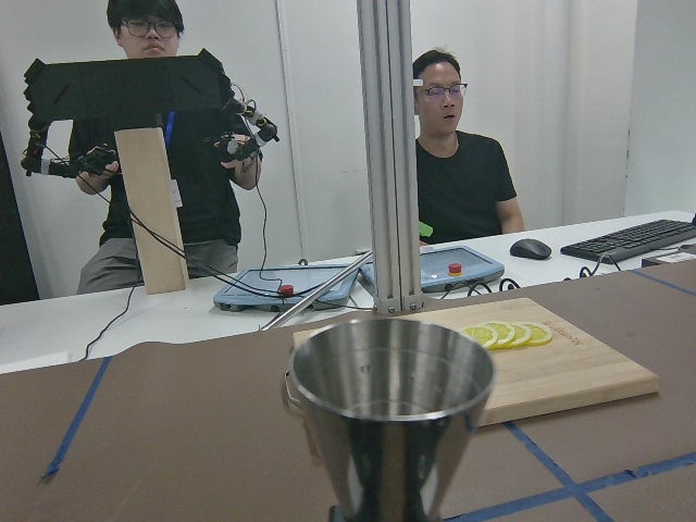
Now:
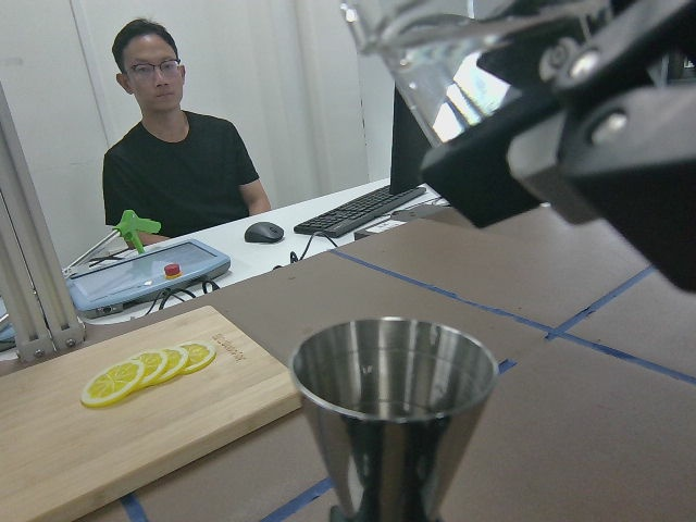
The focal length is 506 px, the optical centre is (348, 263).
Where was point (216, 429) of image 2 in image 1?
[579, 390]
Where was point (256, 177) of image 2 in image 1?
[513, 195]
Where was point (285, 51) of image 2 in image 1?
[549, 78]
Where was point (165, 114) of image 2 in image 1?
[442, 132]
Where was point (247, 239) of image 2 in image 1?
[513, 253]
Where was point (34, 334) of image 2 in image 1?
[390, 294]
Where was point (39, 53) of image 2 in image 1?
[334, 77]
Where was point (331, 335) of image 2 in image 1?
moved
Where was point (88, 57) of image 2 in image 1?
hidden
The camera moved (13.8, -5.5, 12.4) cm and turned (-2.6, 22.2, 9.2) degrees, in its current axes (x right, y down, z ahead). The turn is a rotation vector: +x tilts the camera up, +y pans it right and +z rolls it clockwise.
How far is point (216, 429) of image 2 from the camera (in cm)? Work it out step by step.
Match in image 1: (579, 390)
Lens distortion: small
Without the rotation = (579, 390) rotated by (2.6, -22.2, -9.2) degrees = (382, 335)
Shift in x = 382 - 216 = 166 px
Pixels from centre = 382 - 348 = 34 px
Depth = (focal length · move right - pixels from centre · move ahead) / shift = (506 · 13.8 - 34 · 12.4) / 166 = (6982.8 - 421.6) / 166 = 6561.2 / 166 = 39.5 cm
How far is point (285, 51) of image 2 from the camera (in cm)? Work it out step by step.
Match in image 1: (549, 78)
Lens distortion: small
Without the rotation = (549, 78) rotated by (2.6, -22.2, -9.2) degrees = (314, 50)
Shift in x = 314 - 285 = 29 px
Pixels from centre = 314 - 348 = -34 px
Depth = (focal length · move right - pixels from centre · move ahead) / shift = (506 · 13.8 - (-34) · 12.4) / 29 = (6982.8 - (-421.6)) / 29 = 7404.4 / 29 = 255.3 cm
